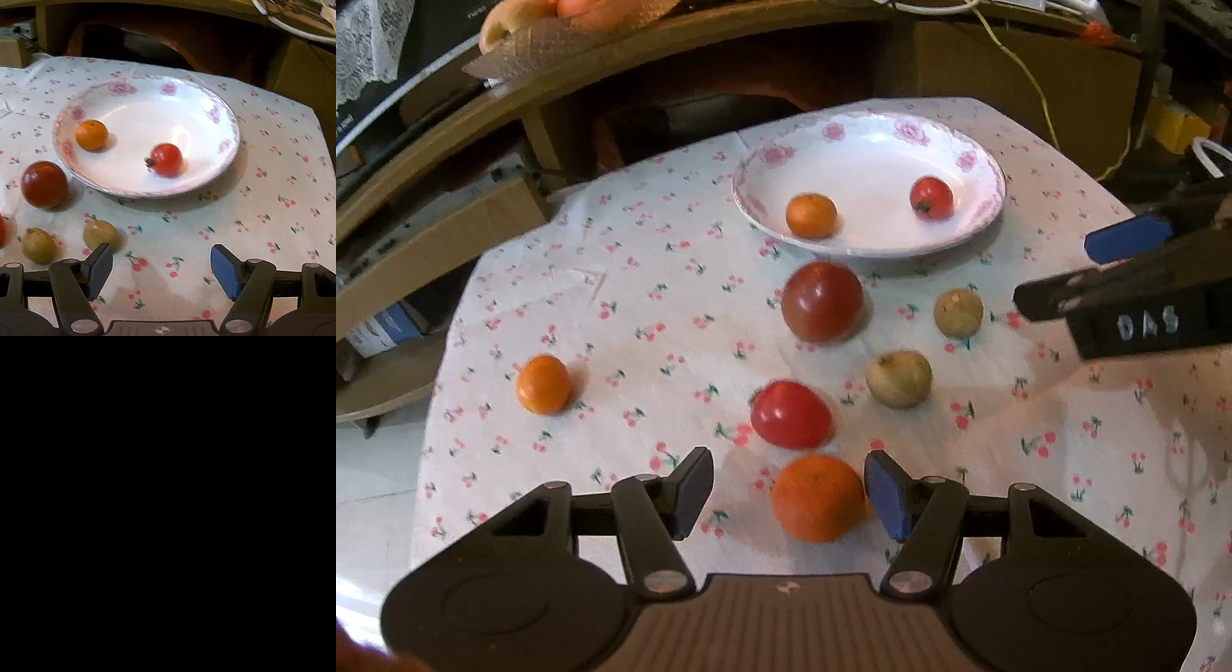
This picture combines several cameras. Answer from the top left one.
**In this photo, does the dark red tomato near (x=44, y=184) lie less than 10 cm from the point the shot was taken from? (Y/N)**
N

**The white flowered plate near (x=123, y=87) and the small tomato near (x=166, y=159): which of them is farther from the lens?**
white flowered plate

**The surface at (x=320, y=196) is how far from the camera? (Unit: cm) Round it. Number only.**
24

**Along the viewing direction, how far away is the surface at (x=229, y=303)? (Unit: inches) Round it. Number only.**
7

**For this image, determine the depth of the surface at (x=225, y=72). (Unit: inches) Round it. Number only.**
18

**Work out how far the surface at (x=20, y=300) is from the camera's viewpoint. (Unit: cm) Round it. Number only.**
6

